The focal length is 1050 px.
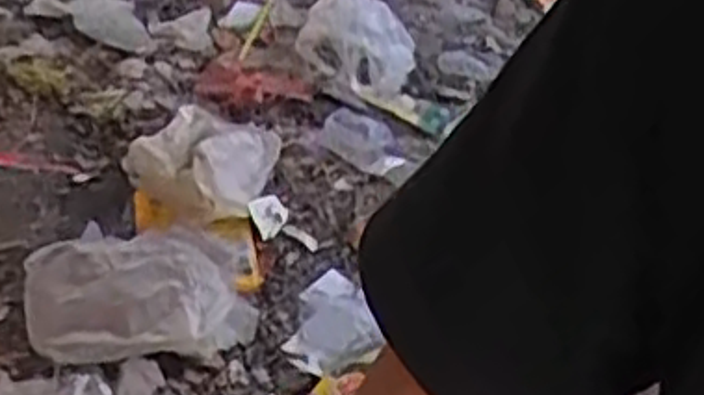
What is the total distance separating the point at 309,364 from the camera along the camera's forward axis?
3.436 ft

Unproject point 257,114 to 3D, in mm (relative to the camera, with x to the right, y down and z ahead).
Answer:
(-125, -110, 1387)

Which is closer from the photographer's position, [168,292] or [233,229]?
[168,292]

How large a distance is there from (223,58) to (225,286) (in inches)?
19.45

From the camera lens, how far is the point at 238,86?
1425 mm

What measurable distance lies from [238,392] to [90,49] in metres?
0.694

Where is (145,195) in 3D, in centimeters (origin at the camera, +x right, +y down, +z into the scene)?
(-23.6, -0.2, 120.4)

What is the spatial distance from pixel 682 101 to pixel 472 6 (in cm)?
147.2

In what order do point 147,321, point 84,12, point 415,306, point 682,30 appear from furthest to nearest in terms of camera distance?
point 84,12 > point 147,321 > point 415,306 > point 682,30

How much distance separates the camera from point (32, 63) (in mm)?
1464

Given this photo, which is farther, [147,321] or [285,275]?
[285,275]

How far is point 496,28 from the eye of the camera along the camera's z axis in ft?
5.456

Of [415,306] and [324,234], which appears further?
[324,234]

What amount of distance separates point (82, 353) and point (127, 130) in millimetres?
416

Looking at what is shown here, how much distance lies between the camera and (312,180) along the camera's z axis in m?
1.269

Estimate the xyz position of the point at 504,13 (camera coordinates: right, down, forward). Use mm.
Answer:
(246, -297, 1704)

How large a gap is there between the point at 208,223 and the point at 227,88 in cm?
29.3

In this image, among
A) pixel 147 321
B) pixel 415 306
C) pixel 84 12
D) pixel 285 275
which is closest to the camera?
pixel 415 306

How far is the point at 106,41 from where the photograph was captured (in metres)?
1.524

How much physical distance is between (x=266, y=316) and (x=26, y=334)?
24.1cm

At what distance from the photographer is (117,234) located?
44.97 inches

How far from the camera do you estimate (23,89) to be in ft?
4.568

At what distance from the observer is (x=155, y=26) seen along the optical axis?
1.588 metres
